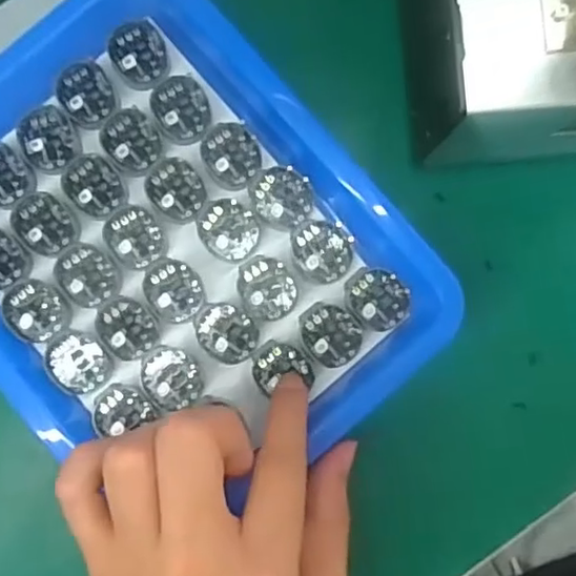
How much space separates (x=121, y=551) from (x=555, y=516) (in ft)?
0.920

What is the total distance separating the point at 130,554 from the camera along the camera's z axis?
0.752 ft

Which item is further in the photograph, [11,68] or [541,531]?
[541,531]

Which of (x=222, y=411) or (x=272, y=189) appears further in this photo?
(x=272, y=189)

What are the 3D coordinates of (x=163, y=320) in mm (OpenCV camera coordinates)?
(-54, 14, 292)

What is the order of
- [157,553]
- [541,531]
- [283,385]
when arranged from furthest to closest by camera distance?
[541,531], [283,385], [157,553]

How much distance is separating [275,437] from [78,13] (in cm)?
19.8

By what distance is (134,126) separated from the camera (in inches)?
11.72

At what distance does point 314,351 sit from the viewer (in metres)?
0.293

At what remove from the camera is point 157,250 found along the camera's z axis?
0.969 feet

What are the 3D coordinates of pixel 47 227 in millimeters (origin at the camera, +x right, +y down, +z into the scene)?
(-105, -26, 295)

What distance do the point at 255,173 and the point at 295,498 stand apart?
13.8 centimetres

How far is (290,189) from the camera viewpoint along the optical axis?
299 millimetres

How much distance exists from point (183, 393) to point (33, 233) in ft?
0.315

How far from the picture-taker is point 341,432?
0.281m

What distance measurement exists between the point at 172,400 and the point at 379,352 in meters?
0.091

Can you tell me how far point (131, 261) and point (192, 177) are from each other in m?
0.046

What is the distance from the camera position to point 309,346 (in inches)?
11.56

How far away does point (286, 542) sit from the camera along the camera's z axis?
23.3cm

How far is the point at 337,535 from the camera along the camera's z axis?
27.2cm

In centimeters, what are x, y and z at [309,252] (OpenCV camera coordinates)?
(0.9, -1.5, 29.6)

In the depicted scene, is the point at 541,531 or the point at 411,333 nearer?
the point at 411,333

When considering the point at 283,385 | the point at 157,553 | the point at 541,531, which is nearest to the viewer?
the point at 157,553
